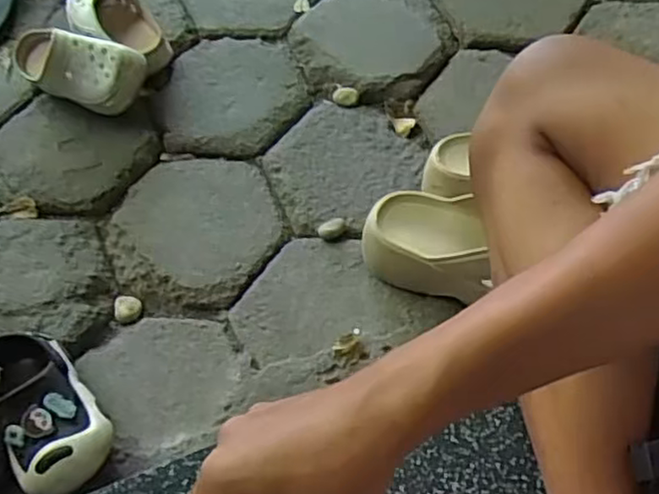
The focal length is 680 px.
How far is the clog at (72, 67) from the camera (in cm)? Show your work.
Endpoints: (16, 43), (140, 92)
Real size ≈ 16.2 cm
Size in pixels = sqrt((140 - 16)^2 + (92 - 43)^2) = 133 px
Depth = focal length * real size / size in pixels = 680 * 16.2 / 133 = 82.8 cm
